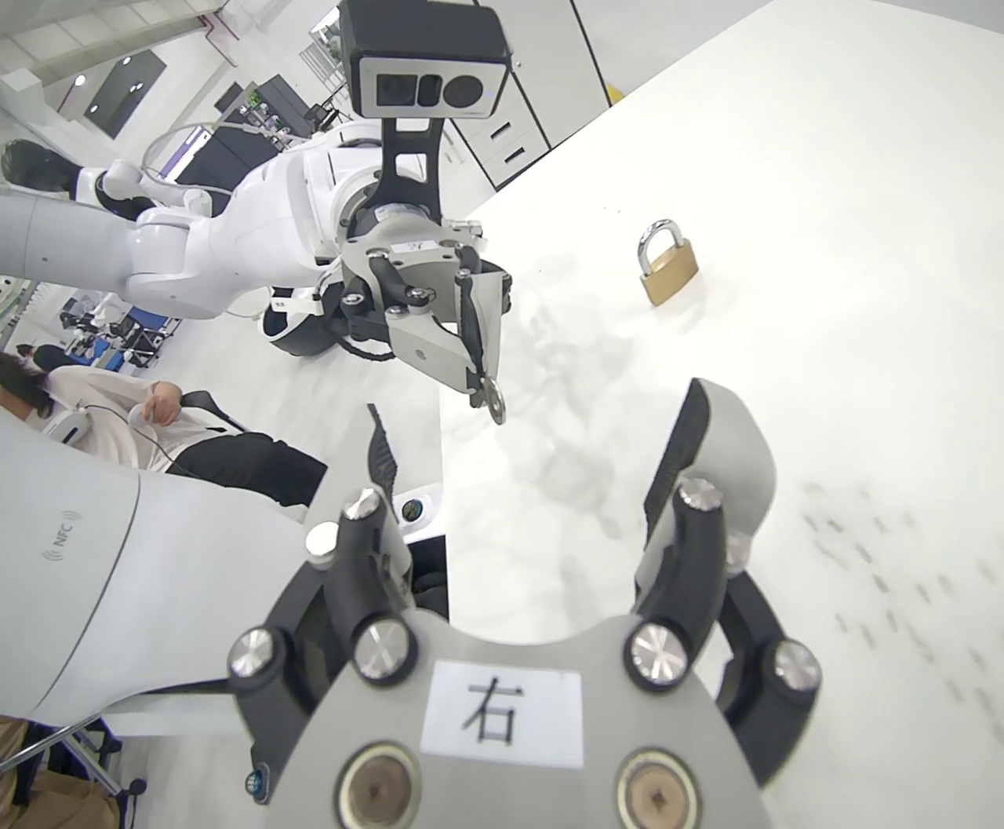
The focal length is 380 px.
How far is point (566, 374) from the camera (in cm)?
32.1
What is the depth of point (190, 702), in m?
0.302
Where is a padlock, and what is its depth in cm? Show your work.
Position in the image: (668, 266)
Endpoints: (641, 270), (692, 248)
Span in pixels = sqrt((692 - 641)^2 + (270 - 248)^2) = 56 px
Physical span: about 4.1 cm
Depth = focal length * physical span / span in pixels = 380 * 4.1 / 56 = 27.8 cm
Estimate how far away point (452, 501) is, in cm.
32.6
